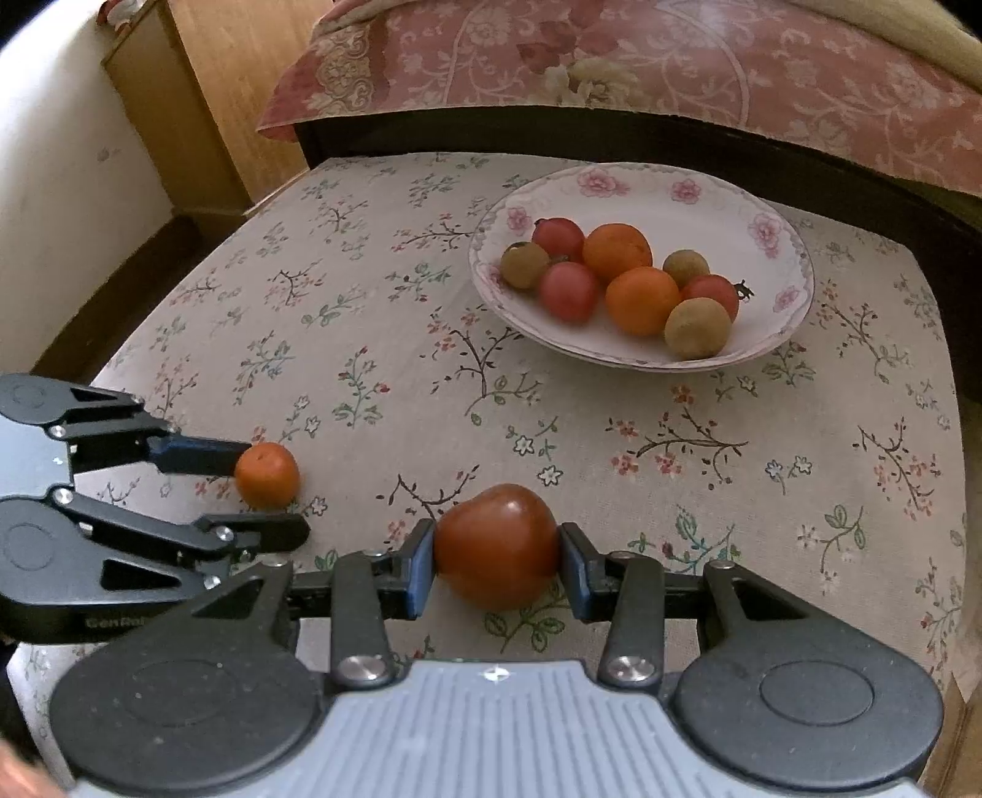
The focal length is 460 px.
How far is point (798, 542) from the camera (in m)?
0.150
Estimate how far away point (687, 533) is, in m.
0.163
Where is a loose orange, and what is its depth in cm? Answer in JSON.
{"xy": [267, 474], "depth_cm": 18.3}
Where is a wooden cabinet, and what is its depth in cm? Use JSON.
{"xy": [203, 92], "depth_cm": 51.2}
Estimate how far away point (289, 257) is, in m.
0.325
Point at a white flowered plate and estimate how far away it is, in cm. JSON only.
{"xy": [644, 178], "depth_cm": 26.1}
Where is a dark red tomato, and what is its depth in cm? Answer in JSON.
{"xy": [498, 543], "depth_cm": 12.7}
